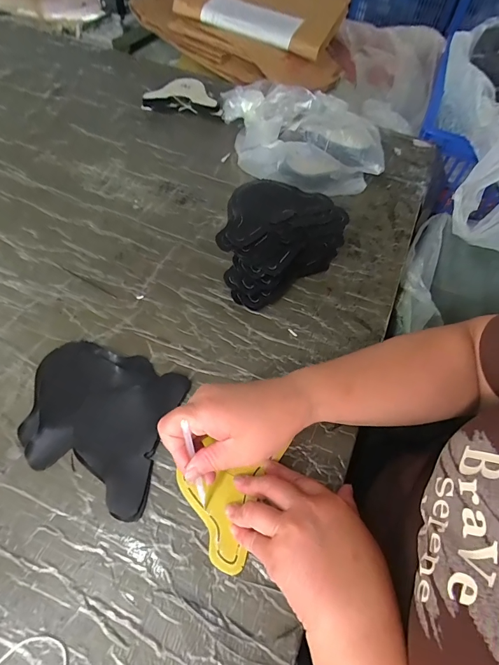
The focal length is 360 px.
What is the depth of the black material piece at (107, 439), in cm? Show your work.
Edges: (176, 372), (120, 521)
Actual size ≈ 16.5 cm
Apparent size = √((176 − 120)² + (521 − 372)²) = 159 px
Depth = focal length × actual size / apparent size = 360 × 16.5 / 159 = 37.4 cm
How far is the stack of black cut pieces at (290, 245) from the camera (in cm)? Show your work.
Edges: (215, 238), (344, 238)
Actual size ≈ 16.8 cm
Apparent size = 344 − 215 = 129 px
Depth = focal length × actual size / apparent size = 360 × 16.8 / 129 = 46.9 cm
